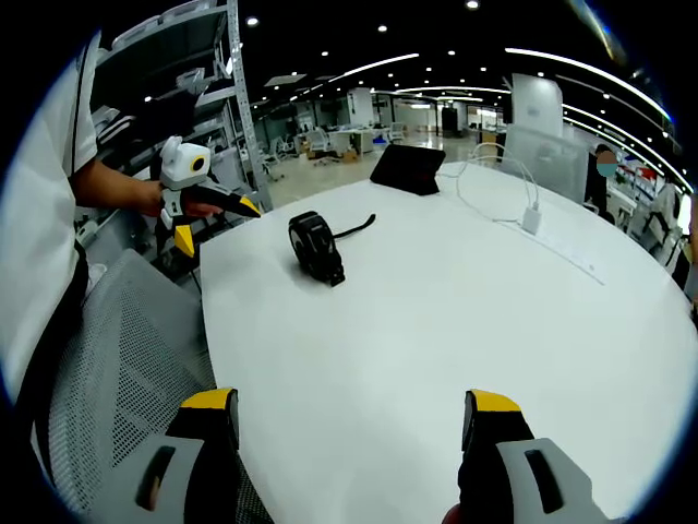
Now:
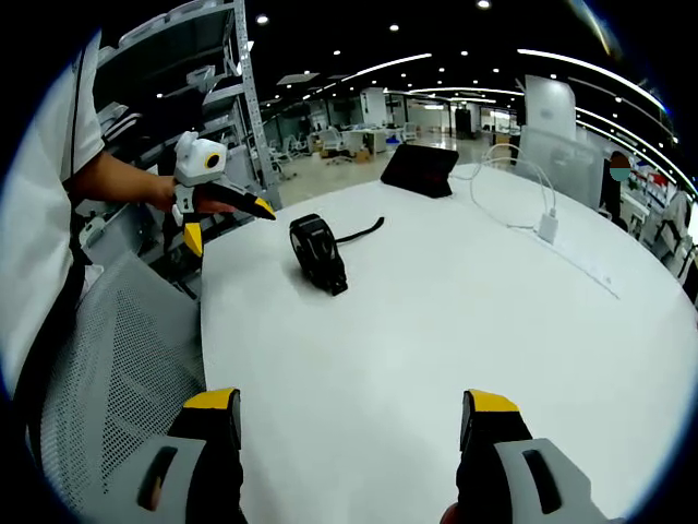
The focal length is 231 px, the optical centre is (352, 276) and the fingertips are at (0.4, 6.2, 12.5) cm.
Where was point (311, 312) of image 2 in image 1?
[308, 306]
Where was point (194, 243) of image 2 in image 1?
[186, 246]
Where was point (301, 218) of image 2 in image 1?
[300, 215]
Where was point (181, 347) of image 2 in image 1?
[185, 343]
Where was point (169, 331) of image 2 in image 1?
[173, 327]
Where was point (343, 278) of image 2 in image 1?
[340, 270]
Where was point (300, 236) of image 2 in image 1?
[300, 231]
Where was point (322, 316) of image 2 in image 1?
[322, 306]
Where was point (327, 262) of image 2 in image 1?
[326, 256]
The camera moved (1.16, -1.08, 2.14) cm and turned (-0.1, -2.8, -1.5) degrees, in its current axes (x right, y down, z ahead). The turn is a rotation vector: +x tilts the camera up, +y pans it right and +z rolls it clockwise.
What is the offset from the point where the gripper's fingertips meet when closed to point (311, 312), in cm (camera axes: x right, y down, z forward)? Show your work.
In image 1: (308, 306)
Lens distortion: small
Corrected for the turn = (308, 306) rotated by (0.1, 2.8, 1.5) degrees = (319, 304)
Parallax in x = 319 - 311 = 8 px, too small to triangulate
Depth by eye ≈ 27.7 cm
Right of the camera = (x - centre x) × depth / focal length = (311 - 352) × 27.7 / 231 = -4.9 cm
Down from the camera = (y - centre y) × depth / focal length = (312 - 276) × 27.7 / 231 = 4.3 cm
From the fingertips = (right, down, depth) - fingertips = (-4.9, 4.3, 27.7) - (0.4, 6.2, 12.5) = (-5.3, -1.9, 15.2) cm
Would the fingertips close on that exact spot? no
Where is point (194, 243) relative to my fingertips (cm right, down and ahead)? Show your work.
In image 1: (186, 246)
Lens distortion: too large to triangulate
Depth by eye ≈ 25.0 cm
Right of the camera ≈ -20.7 cm
Down from the camera ≈ -4.3 cm
From the fingertips = (right, down, depth) - fingertips = (-20.7, -4.3, 25.0) - (0.4, 6.2, 12.5) = (-21.1, -10.5, 12.5) cm
Would the fingertips close on that exact spot? no
